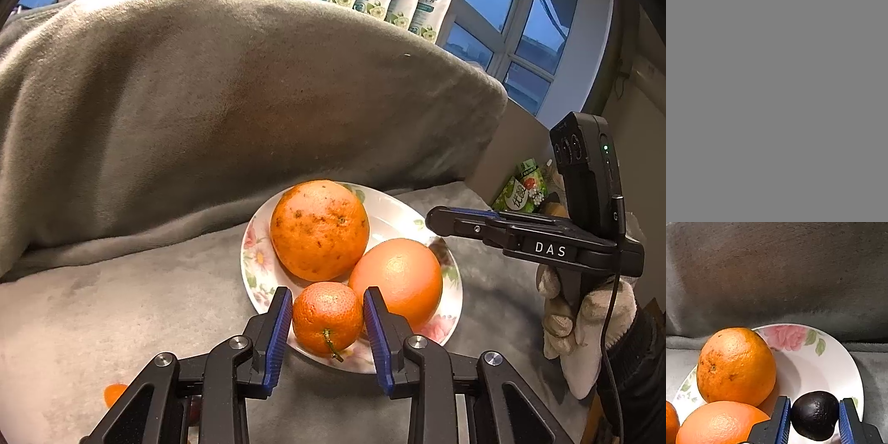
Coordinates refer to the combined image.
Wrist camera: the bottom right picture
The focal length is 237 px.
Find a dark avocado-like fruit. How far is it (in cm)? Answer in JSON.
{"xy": [815, 415], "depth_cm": 11.5}
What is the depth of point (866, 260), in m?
0.160
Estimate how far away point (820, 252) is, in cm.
16.4
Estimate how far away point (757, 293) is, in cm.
21.3
